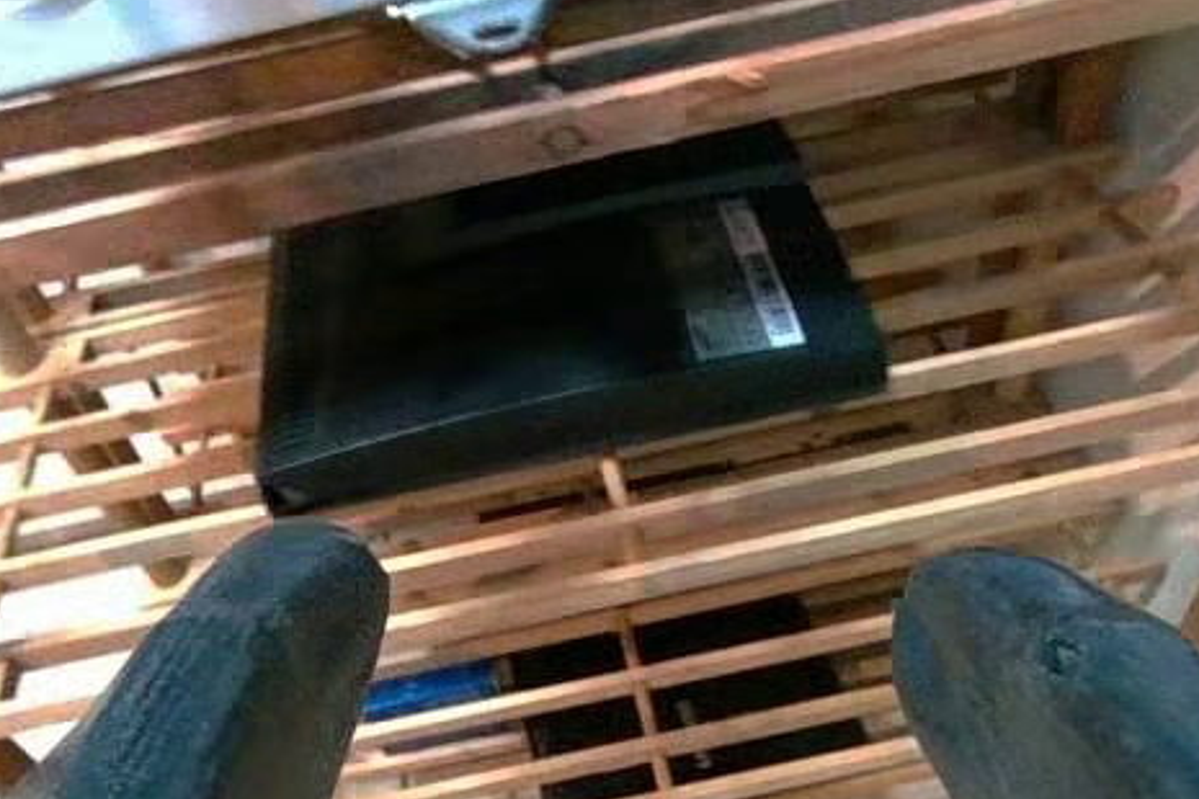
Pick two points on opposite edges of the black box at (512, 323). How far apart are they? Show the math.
Physical span ≈ 25.4 cm
Edge pixels: (263, 375), (838, 255)
Span in pixels = sqrt((838 - 263)^2 + (375 - 255)^2) = 587 px
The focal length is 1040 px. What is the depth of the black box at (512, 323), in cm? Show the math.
Distance = focal length * physical span / span in pixels = 1040 * 25.4 / 587 = 45.0 cm
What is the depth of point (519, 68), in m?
0.277
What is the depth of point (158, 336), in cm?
59.0
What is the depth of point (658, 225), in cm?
46.5
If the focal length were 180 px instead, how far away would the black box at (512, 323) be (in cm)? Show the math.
Distance = focal length * physical span / span in pixels = 180 * 25.4 / 587 = 7.8 cm
